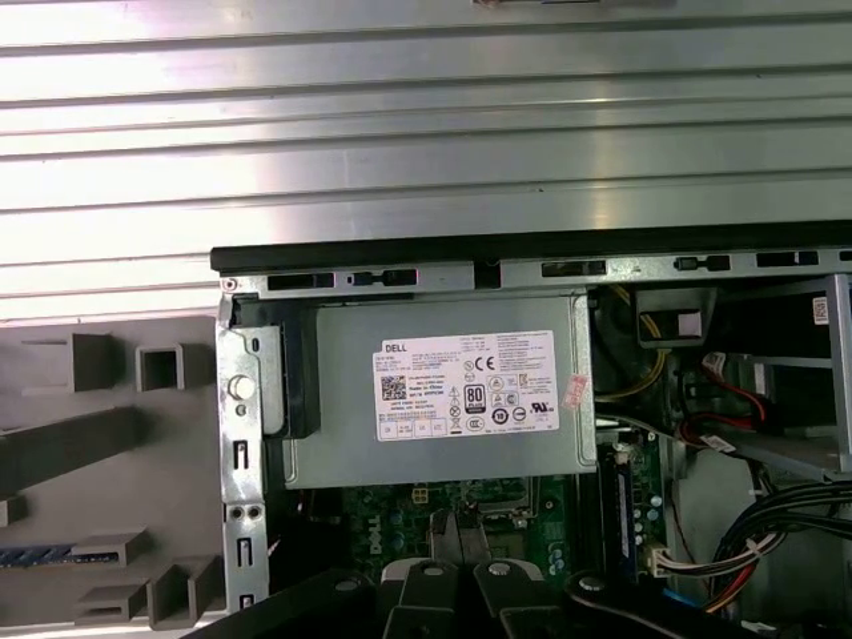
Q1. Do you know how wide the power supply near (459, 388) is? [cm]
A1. Around 7.6 cm.

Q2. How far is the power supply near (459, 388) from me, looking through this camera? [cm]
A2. Around 22.4 cm.

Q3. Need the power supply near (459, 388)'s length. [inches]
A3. Around 4.5 in.

